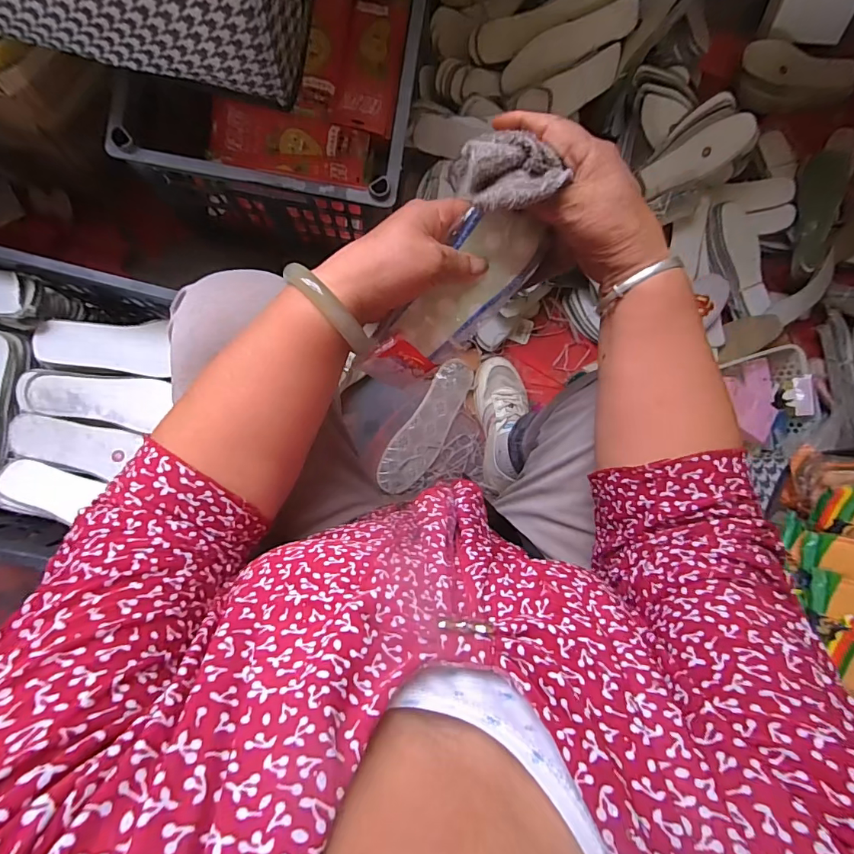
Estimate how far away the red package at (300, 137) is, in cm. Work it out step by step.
Edge pixels: (211, 128), (369, 160)
Actual span ~ 25.8 cm
Apparent span = sqrt((369 - 211)**2 + (160 - 128)**2) = 161 px
Focal length ~ 450 px
Distance = focal length * actual span / apparent span = 450 * 25.8 / 161 = 72.1 cm
